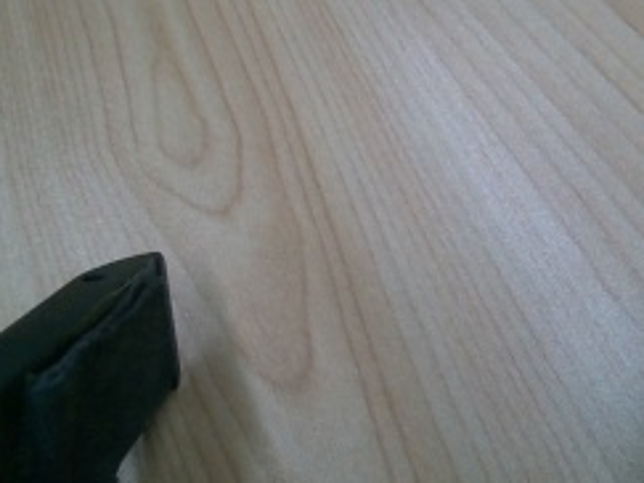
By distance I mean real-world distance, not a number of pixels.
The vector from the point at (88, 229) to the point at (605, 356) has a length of 4 in.
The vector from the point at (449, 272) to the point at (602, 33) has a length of 3 in.
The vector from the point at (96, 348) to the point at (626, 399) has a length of 3 in.
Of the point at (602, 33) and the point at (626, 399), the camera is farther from the point at (602, 33).
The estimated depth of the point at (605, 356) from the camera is 4 in.
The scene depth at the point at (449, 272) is 4 in.
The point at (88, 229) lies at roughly 5 in from the camera.
